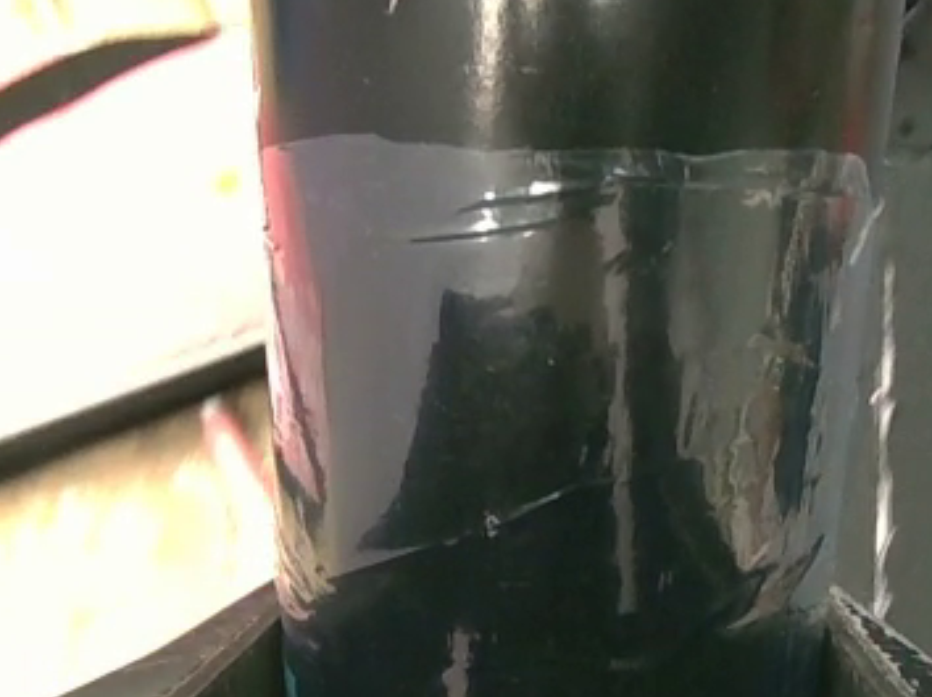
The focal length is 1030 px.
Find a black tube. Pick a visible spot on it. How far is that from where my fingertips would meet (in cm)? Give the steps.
Where the fingertips would meet: pixel (560, 596), depth ≈ 14.8 cm
Black tube: pixel (575, 130), depth ≈ 8.0 cm
Ahead = object depth - fingertip depth = 8.0 - 14.8 = -6.8 cm
Right of the fingertips ≈ 0.5 cm
Down from the fingertips ≈ -4.8 cm
Straight-line distance = sqrt(ahead^2 + right^2 + down^2) = sqrt((-6.8)^2 + 0.5^2 + (-4.8)^2) = 8.3 cm
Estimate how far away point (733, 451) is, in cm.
9.3
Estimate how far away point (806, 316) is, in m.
0.094
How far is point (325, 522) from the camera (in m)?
0.097
